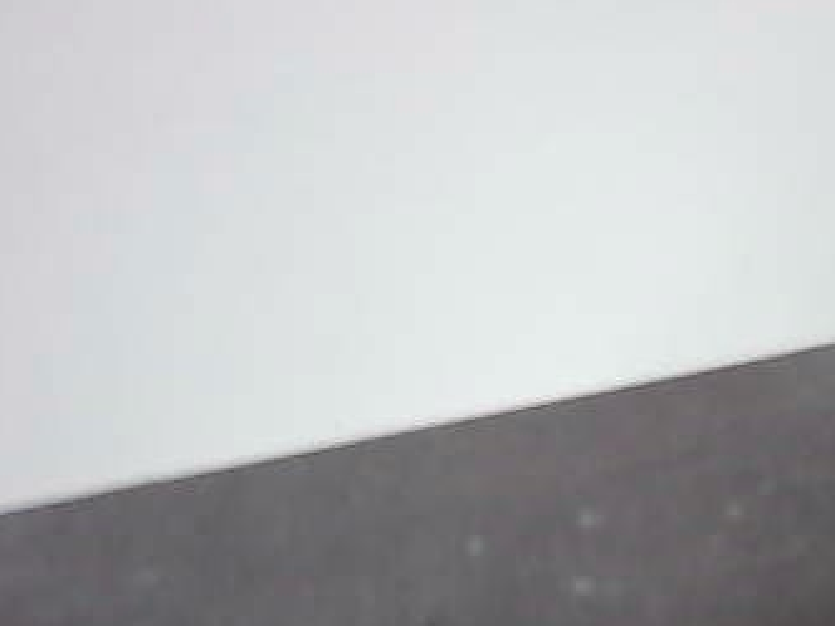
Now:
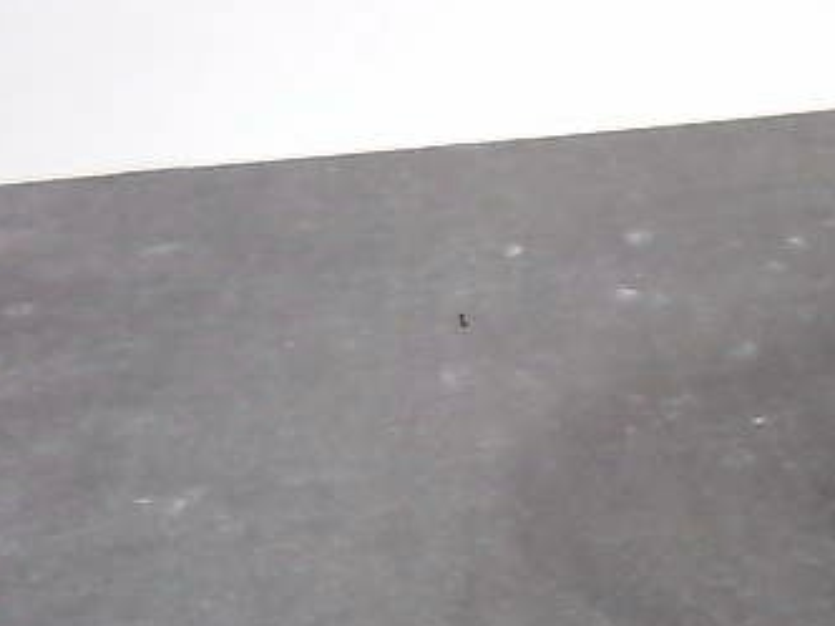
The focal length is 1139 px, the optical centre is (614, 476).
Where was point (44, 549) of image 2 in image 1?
out of view
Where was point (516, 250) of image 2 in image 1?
[478, 545]
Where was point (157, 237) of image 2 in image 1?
[140, 562]
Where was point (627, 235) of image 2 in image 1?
[579, 518]
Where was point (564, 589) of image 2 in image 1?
out of view
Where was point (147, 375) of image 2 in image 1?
out of view
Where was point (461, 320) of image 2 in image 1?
out of view
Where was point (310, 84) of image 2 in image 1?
[274, 391]
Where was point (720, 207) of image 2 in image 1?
[662, 479]
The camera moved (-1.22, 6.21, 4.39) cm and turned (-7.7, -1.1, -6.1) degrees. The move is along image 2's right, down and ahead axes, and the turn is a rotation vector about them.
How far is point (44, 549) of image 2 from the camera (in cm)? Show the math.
Match in image 1: out of view, so can't triangulate
Estimated depth: about 37.8 cm
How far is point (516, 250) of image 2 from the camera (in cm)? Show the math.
Match in image 1: (478, 545)
Lens distortion: small
Without the rotation = (478, 545) rotated by (7.7, 1.1, 6.1) degrees = (502, 378)
Shift in y = 378 - 250 = 128 px
Pixels from centre = 378 - 476 = -98 px
Depth = (focal length * move down - pixels from centre * move ahead) / shift = (1139 * 6.21 - (-98) * 4.39) / 128 = (7073.19 - (-430.22)) / 128 = 7503.41 / 128 = 58.6 cm
